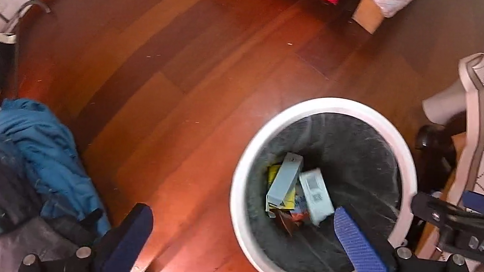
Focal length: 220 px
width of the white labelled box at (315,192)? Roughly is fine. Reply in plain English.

It measures about 0.05 metres.

